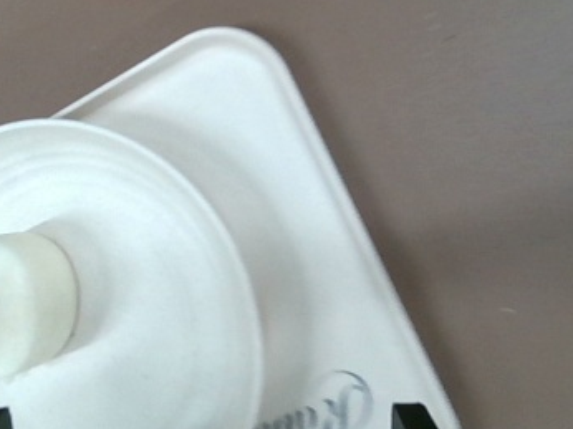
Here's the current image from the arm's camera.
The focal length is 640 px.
Turn this picture through a half turn: is the plate at column 143, row 282 then on the right or left of it? Answer: right
If the arm jogs its gripper a bit to the right in the camera image, does that move it toward or away from the bun at column 15, row 298? Answer: away from
